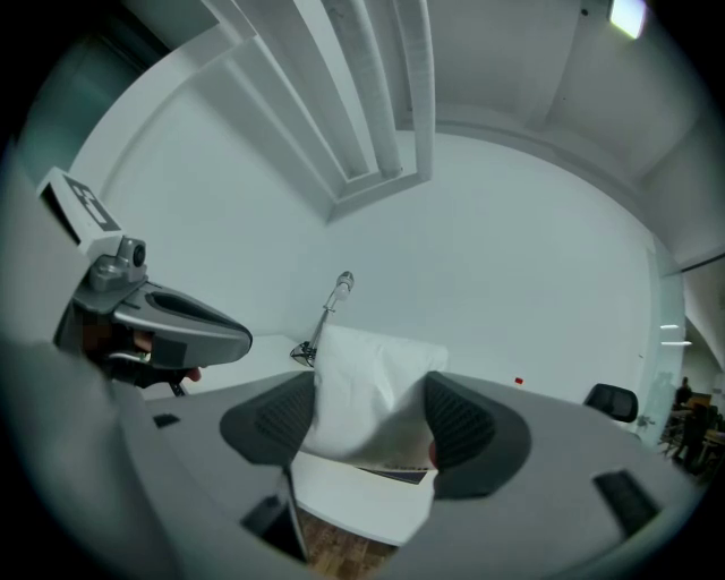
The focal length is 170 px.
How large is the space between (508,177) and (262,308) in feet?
5.055

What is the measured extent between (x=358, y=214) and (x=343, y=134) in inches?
18.79

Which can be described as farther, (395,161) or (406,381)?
(395,161)

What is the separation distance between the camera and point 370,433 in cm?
8.1

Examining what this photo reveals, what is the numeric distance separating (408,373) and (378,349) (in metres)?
0.022

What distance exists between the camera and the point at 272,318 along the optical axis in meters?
0.798

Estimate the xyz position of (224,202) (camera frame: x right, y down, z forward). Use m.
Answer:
(-0.491, -0.301, 0.459)

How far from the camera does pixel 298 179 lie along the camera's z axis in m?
0.719

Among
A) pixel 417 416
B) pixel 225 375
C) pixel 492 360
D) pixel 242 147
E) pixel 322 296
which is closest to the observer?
pixel 417 416

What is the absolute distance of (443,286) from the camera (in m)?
0.737

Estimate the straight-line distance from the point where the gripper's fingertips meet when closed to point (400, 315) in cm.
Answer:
68.3

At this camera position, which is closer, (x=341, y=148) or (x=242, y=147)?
(x=242, y=147)

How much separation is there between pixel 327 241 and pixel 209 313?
91.6 cm

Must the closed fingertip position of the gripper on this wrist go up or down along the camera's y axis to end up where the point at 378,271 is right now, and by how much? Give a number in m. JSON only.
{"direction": "up", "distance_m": 0.137}

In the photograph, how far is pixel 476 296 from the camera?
2.242 feet

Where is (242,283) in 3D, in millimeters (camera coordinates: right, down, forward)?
(-504, -18, 615)

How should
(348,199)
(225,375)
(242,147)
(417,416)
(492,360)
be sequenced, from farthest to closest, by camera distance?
(348,199) > (492,360) > (242,147) > (225,375) > (417,416)

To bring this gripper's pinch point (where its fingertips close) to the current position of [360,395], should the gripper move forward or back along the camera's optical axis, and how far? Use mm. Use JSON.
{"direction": "back", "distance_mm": 20}

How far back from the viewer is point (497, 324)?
630 millimetres

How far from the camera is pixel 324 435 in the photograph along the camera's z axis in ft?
0.265

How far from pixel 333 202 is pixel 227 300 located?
81.5 cm

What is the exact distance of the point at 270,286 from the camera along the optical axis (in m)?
0.745

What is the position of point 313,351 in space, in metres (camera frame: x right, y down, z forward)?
(-0.224, 0.272, 0.689)

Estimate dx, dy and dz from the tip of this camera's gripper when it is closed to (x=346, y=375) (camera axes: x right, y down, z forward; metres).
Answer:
(-0.004, -0.002, -0.014)

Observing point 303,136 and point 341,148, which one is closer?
point 303,136

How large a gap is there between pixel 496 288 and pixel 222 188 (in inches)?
45.55

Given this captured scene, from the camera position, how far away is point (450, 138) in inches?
35.59
